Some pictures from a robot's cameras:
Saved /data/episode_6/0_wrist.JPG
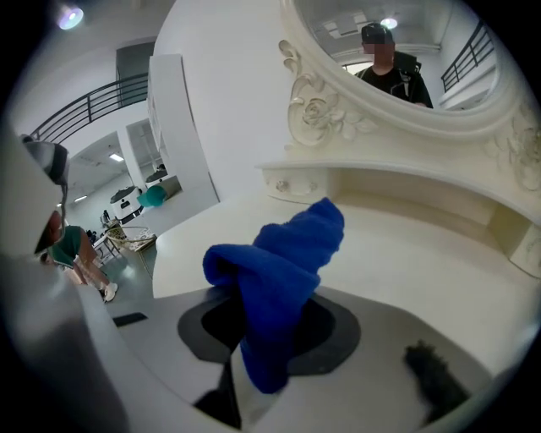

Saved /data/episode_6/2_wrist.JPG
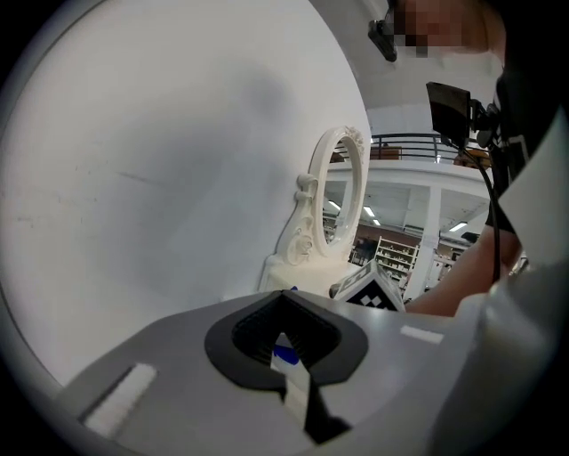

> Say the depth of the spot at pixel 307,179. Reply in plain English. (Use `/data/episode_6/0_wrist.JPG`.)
I'd say 0.23 m.
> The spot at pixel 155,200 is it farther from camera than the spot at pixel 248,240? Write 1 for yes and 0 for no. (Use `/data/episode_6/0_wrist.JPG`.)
1
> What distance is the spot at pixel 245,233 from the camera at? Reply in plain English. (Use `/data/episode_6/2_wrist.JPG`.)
That's 0.35 m.
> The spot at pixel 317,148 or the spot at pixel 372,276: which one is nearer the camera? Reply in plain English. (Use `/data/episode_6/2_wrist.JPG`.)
That's the spot at pixel 372,276.
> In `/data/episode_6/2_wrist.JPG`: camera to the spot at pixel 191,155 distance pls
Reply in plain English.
Depth: 0.23 m.
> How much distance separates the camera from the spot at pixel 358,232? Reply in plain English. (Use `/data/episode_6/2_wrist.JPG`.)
Estimated at 6.06 m.
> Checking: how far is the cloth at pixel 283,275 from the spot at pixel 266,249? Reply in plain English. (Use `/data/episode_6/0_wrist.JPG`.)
It comes to 0.02 m.
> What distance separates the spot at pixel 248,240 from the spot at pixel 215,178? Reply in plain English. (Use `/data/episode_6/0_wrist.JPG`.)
~0.90 m
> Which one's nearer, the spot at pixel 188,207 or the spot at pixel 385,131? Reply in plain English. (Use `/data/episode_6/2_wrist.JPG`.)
The spot at pixel 188,207 is closest.
